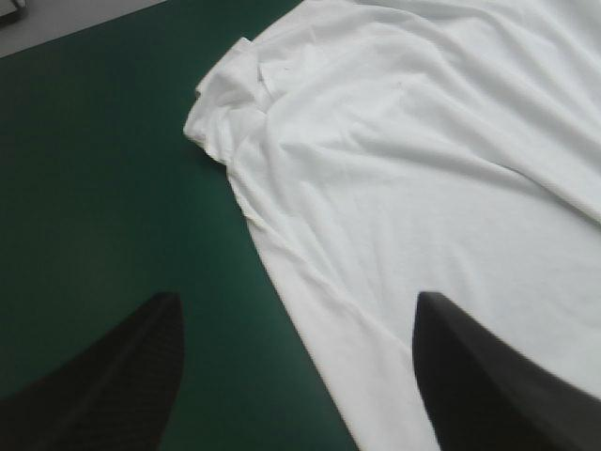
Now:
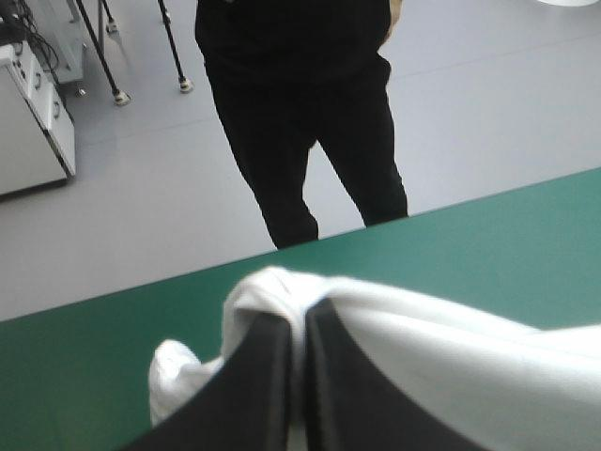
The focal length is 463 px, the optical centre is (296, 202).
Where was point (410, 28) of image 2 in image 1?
out of view
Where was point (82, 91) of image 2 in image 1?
out of view
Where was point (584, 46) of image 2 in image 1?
out of view
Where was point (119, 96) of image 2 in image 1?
out of view
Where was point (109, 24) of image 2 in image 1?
out of view
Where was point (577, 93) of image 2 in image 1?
out of view
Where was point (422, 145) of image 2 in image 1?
out of view
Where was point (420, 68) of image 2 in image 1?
out of view
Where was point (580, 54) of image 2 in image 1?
out of view
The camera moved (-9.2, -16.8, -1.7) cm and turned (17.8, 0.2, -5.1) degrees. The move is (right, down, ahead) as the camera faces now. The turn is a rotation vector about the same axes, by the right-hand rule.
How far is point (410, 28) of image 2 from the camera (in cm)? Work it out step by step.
Match in image 1: out of view, so can't triangulate
Depth by eye ≈ 281.3 cm
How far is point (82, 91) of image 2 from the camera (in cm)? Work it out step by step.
Match in image 1: out of view, so can't triangulate
Depth by eye ≈ 281.2 cm
